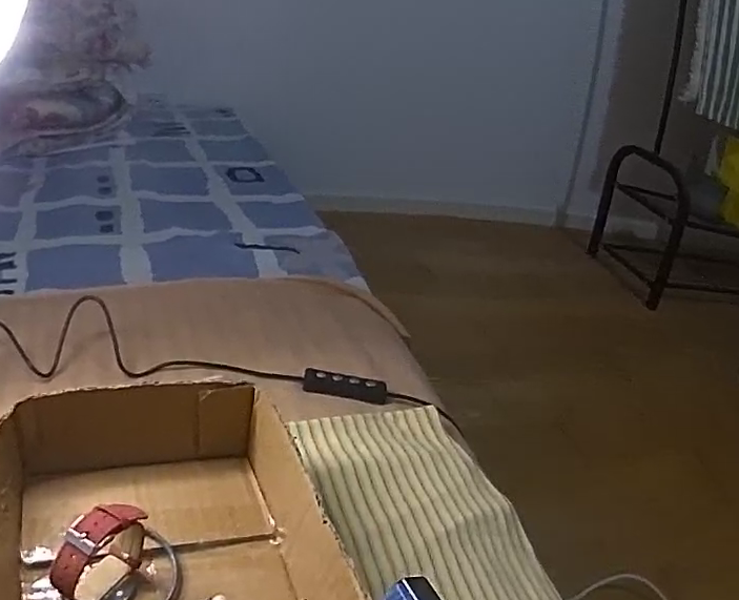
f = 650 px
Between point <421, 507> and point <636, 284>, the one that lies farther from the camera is point <636, 284>.
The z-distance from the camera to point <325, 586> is 309 mm.
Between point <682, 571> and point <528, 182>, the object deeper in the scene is point <528, 182>.
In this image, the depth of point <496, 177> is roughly 2016 mm.
